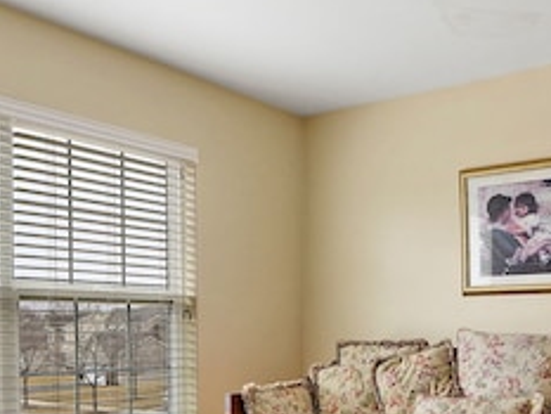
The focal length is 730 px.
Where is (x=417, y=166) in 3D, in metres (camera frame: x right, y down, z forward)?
(0.80, -0.22, 4.05)

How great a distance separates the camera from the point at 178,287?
3.87 meters

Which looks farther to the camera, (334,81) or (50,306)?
(334,81)

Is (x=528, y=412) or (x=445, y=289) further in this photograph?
(x=445, y=289)

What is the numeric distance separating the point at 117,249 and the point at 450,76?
188cm

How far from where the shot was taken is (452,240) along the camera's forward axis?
151 inches

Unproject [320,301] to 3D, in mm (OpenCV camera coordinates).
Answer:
(282, 578, 4415)

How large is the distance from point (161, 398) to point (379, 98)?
2.03 metres

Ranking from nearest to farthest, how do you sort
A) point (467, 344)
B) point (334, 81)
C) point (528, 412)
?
point (528, 412)
point (467, 344)
point (334, 81)

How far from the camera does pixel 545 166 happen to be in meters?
3.49

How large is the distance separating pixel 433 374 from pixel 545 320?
634 millimetres

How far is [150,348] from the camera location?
3745 mm

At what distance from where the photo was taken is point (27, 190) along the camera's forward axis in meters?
3.35

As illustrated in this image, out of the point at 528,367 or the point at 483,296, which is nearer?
the point at 528,367

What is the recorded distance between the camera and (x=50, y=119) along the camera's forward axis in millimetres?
3411

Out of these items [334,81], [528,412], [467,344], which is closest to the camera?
[528,412]

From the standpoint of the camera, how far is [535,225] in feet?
11.5

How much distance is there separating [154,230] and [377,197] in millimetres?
1248

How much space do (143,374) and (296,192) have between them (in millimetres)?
1471

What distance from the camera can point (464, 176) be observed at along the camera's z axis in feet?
12.5

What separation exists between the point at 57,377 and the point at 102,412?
295mm

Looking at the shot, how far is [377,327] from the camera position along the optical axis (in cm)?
410

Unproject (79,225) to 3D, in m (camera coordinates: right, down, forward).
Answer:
(-0.85, 0.11, 3.53)
